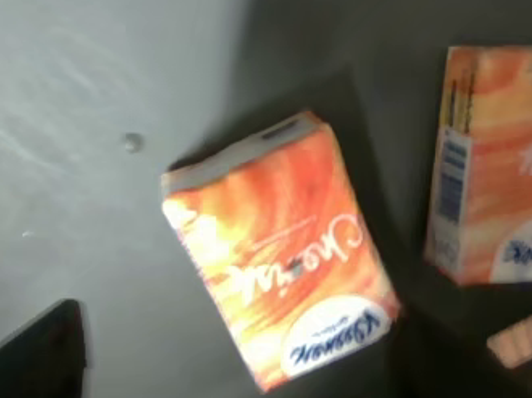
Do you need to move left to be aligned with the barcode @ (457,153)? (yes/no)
No

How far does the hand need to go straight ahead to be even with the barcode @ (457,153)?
That'd be 0.074 m.

